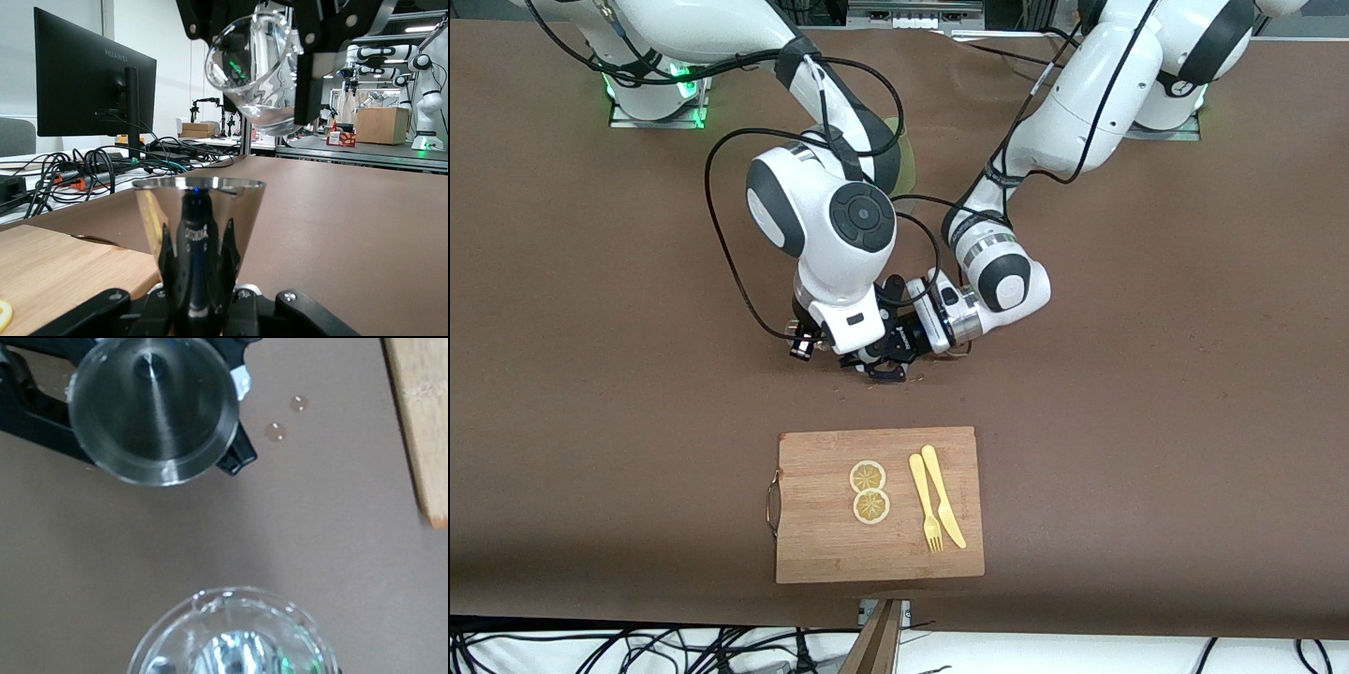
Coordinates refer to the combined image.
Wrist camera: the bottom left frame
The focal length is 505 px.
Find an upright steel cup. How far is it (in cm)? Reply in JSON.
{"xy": [155, 403], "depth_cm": 14.4}
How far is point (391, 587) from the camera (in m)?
0.362
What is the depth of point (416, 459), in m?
0.308
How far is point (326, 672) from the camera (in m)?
0.149
